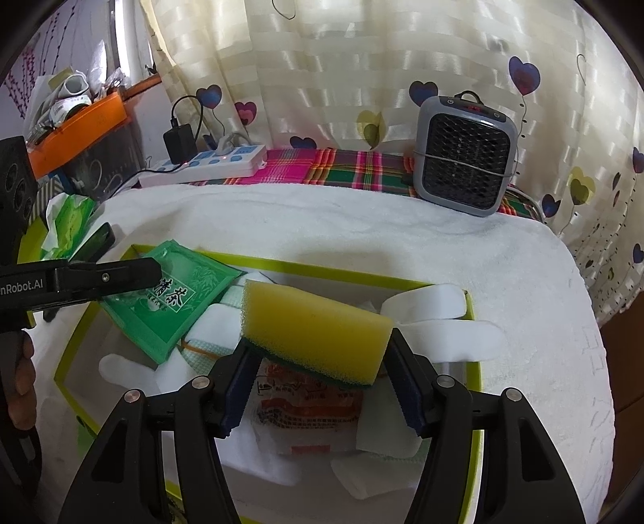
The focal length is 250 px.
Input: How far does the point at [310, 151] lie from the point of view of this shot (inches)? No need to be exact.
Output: 15 inches
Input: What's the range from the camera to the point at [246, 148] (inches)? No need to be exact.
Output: 14 inches
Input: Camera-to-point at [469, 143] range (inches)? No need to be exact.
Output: 8 inches
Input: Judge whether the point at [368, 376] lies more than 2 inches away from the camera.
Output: yep
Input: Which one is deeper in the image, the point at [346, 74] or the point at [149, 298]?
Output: the point at [346, 74]
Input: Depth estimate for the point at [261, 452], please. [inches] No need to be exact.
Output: 4 inches
